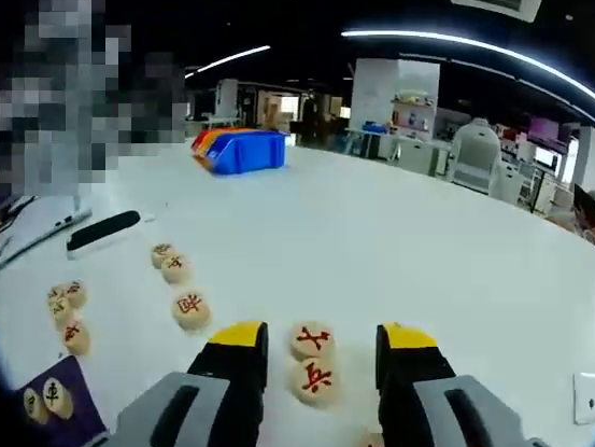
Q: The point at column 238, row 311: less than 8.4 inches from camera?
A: yes
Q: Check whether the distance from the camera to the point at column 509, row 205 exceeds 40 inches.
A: no
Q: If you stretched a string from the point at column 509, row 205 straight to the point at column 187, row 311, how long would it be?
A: 25.9 inches
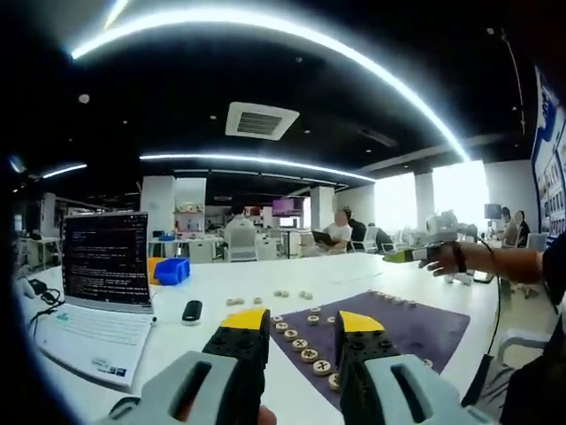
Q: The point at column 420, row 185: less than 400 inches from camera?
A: yes
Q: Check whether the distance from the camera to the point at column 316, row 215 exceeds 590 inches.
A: no
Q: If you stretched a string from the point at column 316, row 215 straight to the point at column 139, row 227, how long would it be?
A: 238.9 inches
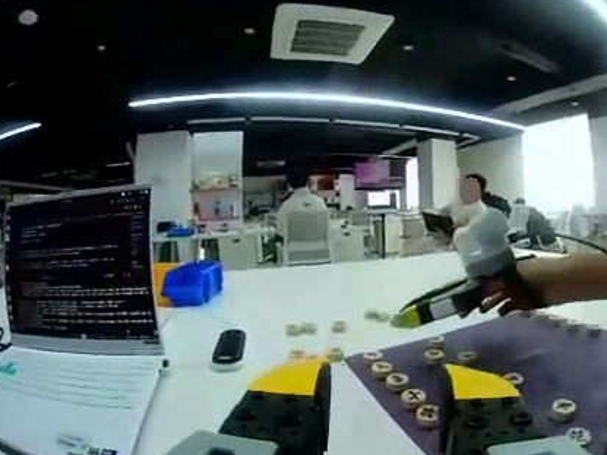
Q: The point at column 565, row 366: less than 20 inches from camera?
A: yes
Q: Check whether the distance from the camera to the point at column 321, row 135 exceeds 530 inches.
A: no
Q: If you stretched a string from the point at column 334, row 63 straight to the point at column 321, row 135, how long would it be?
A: 99.0 inches
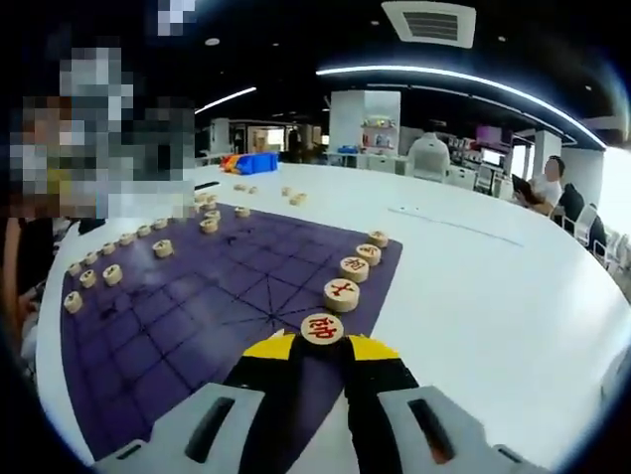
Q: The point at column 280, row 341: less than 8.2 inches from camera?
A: yes
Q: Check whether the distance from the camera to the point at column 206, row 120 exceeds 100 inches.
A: yes
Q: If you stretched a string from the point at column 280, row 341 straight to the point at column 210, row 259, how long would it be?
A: 6.2 inches
